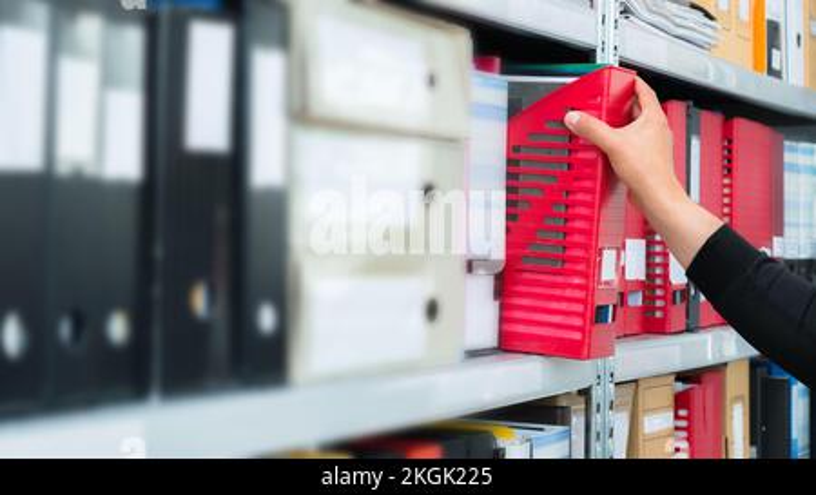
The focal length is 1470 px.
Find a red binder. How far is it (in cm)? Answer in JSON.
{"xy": [563, 223], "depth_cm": 172.9}
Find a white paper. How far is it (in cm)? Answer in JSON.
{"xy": [267, 116], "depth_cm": 134.1}
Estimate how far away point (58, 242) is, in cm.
123.9
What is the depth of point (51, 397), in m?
1.248
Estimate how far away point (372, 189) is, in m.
1.427
